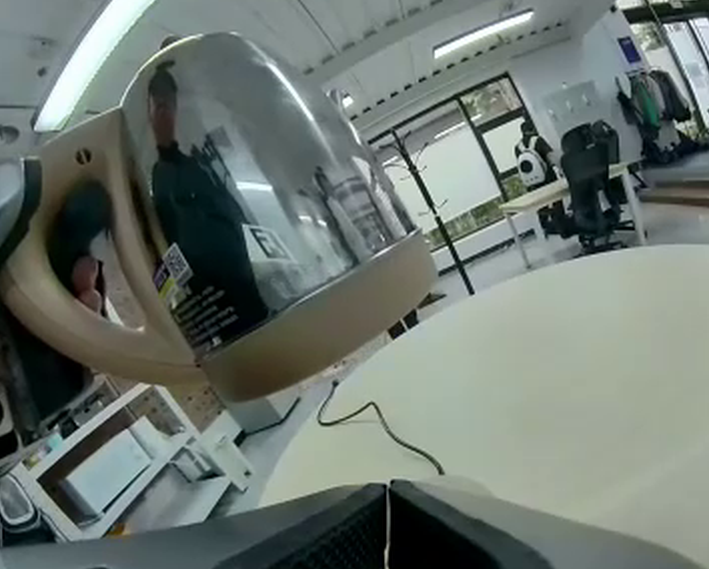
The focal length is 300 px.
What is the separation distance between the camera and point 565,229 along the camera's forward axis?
7.209 feet

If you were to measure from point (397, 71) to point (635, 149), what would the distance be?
153.00 inches

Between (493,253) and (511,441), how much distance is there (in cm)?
489.3

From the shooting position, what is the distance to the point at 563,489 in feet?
0.68

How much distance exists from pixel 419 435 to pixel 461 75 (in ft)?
18.16

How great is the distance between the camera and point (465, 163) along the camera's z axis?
16.007ft

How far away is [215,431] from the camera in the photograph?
2.66 metres

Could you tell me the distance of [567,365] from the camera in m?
0.37

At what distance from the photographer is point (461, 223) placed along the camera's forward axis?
16.744ft

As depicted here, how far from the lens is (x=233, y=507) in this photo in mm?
1734

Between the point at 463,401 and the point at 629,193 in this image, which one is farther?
the point at 629,193

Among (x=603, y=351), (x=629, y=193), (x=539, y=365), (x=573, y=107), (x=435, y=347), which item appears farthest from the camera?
(x=573, y=107)

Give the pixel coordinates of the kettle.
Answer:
(255, 217)

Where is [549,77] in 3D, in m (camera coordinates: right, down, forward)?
(2.966, -3.455, 3.929)

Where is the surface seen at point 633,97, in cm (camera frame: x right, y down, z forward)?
(408.0, -308.5, 326.0)

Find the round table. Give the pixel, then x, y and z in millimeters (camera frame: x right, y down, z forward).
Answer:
(657, 365), at (373, 87, 260)

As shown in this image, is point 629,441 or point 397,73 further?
point 397,73

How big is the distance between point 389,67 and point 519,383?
4.45 metres

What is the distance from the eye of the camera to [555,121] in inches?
147.05
